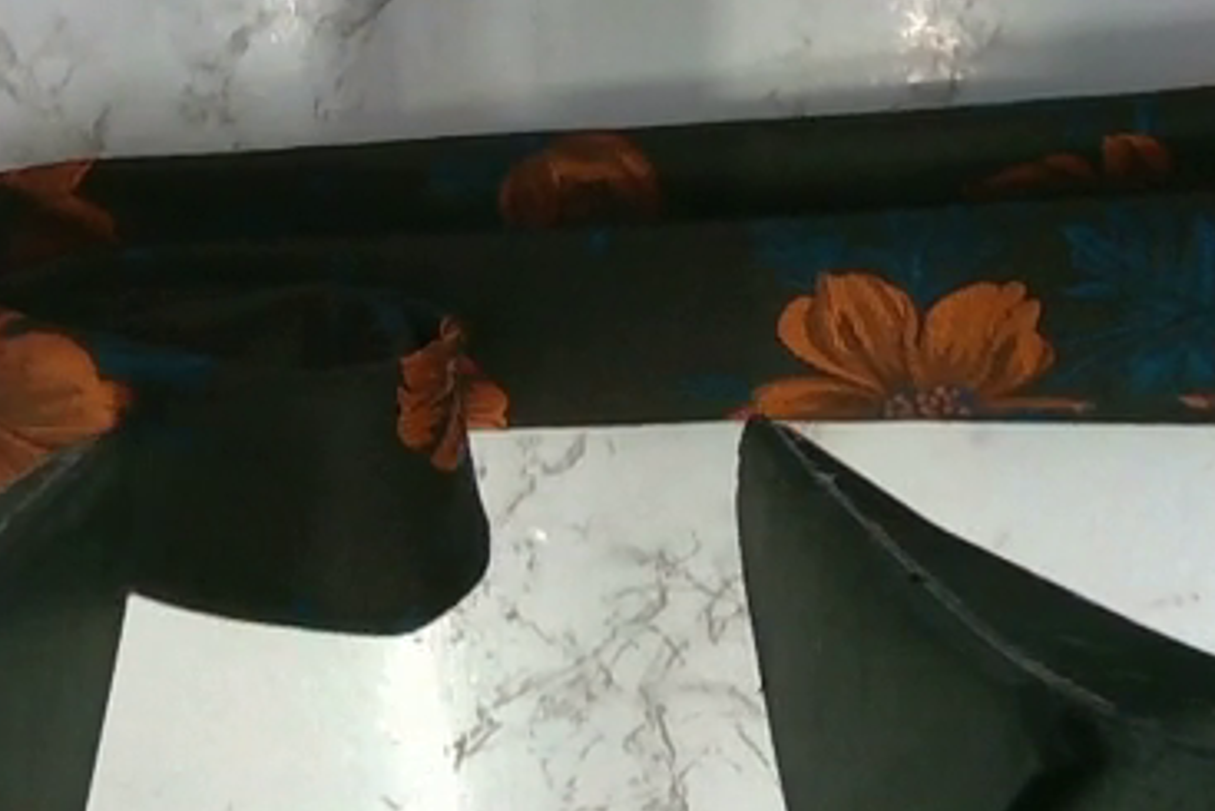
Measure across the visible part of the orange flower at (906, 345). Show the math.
Actual size ≈ 3.5 cm
Edges: (786, 345), (1051, 345)
Size in the image = 1051 - 786 = 265 px
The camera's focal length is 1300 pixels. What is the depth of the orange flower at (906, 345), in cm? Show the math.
Distance from the camera = focal length × actual size / size in the image = 1300 × 3.5 / 265 = 17.2 cm
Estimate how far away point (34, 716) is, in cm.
11.2
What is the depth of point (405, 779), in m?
0.24
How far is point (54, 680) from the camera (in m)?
0.12
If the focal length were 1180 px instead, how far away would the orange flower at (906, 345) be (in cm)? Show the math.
Distance from the camera = focal length × actual size / size in the image = 1180 × 3.5 / 265 = 15.6 cm
